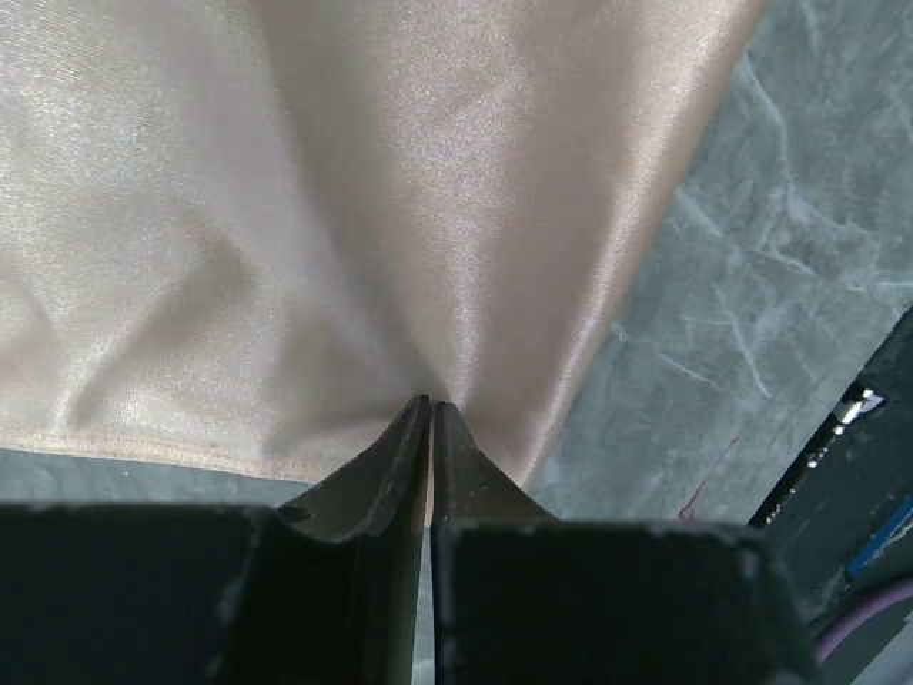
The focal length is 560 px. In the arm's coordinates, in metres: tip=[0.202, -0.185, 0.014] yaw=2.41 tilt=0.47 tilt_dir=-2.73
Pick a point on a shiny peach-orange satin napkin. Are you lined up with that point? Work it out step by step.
Shiny peach-orange satin napkin: pixel (290, 217)
Spot straight below the gripper: (429, 402)
Gap right in the image ≈ -0.031 m
Gap up in the image ≈ 0.053 m
Image right, in the arm's axes = (cos(yaw), sin(yaw)) = (cos(2.41), sin(2.41)) = (-0.744, 0.668)
Image up, in the arm's axes = (-sin(yaw), cos(yaw)) = (-0.668, -0.744)
Move = gap right × image right + gap up × image up = -0.031 × (-0.744, 0.668) + 0.053 × (-0.668, -0.744) = (-0.012, -0.060) m
Target = tip + move = (0.202, -0.185) + (-0.012, -0.060) = (0.190, -0.245) m
Distance to move = √((-0.012)² + (-0.060)²) = 0.061 m
Lined up (within 0.02 m)? 0.061 ≥ 0.02, so no
